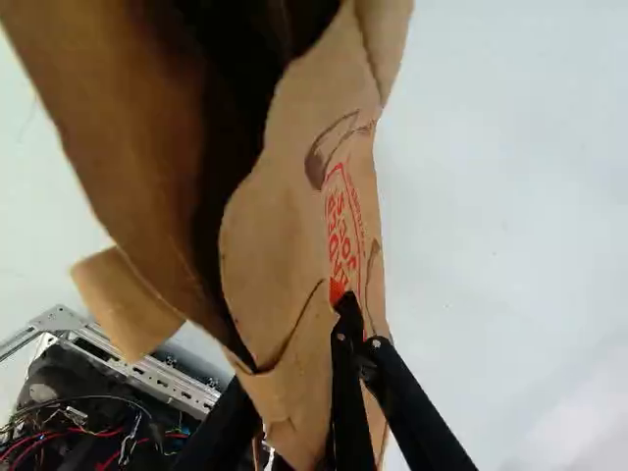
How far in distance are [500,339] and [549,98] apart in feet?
1.62

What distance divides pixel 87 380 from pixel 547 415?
3.639 feet

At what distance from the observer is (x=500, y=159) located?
40.9 centimetres

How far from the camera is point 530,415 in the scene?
64.1 cm

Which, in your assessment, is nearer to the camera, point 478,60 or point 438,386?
point 478,60

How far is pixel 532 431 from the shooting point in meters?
0.67

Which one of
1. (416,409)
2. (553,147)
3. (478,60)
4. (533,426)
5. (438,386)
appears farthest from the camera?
(533,426)

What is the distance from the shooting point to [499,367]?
22.56 inches

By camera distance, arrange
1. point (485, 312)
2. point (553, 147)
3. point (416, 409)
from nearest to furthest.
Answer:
point (416, 409), point (553, 147), point (485, 312)

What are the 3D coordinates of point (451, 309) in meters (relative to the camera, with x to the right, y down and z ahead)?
(0.281, 0.142, 0.511)

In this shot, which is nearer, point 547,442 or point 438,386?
point 438,386

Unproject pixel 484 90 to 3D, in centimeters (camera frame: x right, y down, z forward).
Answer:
(26.0, -24.7, 37.3)

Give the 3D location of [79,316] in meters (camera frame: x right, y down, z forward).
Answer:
(-0.449, 0.133, 0.424)

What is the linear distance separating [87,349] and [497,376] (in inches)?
35.10

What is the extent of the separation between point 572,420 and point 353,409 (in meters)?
1.03

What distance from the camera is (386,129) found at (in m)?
0.39

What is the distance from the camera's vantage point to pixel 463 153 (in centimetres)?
40.4

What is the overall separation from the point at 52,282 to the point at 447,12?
84.7 cm

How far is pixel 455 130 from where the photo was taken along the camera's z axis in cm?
39.2

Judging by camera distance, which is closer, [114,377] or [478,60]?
[478,60]

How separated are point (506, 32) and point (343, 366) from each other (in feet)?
1.72

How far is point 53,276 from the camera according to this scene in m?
0.45

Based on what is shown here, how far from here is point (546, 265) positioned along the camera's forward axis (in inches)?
19.00
